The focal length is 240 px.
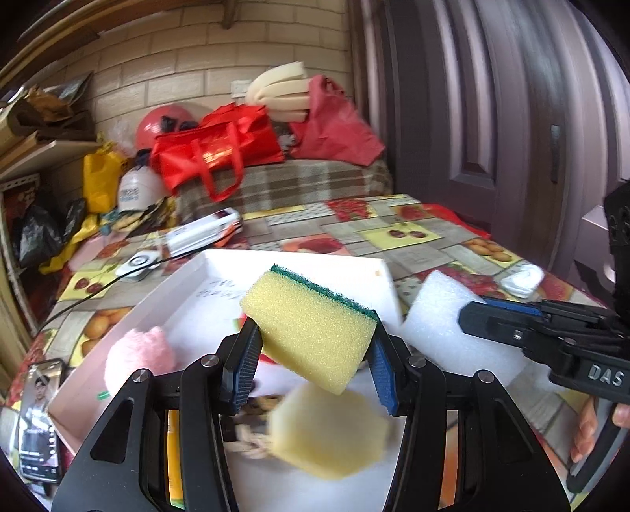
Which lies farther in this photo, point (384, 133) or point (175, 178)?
point (384, 133)

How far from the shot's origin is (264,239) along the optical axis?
481 millimetres

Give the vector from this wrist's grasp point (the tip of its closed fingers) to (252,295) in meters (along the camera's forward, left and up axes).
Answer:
(-0.028, 0.025, 0.018)

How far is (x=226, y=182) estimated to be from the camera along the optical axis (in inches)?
26.27

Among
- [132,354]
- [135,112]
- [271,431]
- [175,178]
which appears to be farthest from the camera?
[135,112]

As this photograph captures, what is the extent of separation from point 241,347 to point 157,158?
29.70 inches

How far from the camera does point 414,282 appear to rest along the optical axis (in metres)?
0.317

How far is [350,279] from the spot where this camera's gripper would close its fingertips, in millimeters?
175

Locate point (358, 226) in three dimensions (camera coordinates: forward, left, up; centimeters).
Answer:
(52.2, -10.4, 6.9)

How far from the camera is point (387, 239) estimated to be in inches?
17.84

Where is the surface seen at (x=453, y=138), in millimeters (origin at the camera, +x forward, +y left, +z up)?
(716, -536, 447)

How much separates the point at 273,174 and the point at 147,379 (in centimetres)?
72.6

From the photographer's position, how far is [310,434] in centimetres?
10.8

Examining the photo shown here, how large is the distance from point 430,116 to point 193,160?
89.6 centimetres

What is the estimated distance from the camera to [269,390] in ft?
0.558

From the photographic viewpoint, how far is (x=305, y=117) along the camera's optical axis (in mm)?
790

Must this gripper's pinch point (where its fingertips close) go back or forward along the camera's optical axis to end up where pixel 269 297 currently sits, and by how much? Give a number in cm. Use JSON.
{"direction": "back", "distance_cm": 2.9}

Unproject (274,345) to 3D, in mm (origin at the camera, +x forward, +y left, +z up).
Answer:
(97, 16, -37)

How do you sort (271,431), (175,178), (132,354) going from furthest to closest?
(175,178) → (132,354) → (271,431)

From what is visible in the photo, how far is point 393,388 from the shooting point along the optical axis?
6.8cm

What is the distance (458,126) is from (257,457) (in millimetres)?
1014

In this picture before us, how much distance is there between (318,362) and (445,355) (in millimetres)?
93

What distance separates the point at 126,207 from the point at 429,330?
2.964 ft

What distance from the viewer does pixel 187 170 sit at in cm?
59.9

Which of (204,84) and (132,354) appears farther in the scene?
(204,84)

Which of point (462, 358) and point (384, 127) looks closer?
point (462, 358)

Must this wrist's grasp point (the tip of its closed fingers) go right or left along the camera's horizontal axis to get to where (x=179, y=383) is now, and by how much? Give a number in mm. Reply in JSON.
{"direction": "left", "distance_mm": 46}
